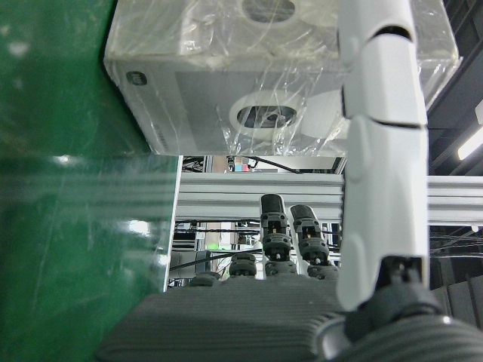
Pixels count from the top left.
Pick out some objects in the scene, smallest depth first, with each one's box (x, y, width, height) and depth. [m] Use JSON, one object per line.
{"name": "white plastic-wrapped box", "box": [104, 0, 356, 156], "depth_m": 0.149}
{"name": "aluminum profile beam", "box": [177, 173, 306, 52], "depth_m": 0.447}

